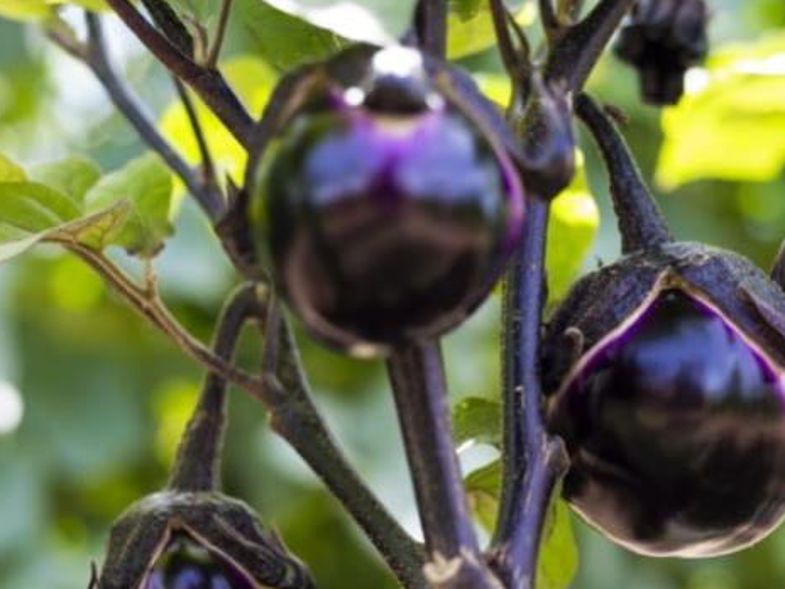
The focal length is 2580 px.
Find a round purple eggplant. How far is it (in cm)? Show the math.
Location: (383, 207)
Edges: (376, 352), (386, 51)
Size in the image = √((386 − 376)² + (352 − 51)²) = 301 px
Actual size ≈ 7.6 cm
Depth = focal length × actual size / size in the image = 2580 × 7.6 / 301 = 65.1 cm
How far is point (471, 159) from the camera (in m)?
0.651
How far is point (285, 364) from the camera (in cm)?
87.6
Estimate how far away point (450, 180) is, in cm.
64.7
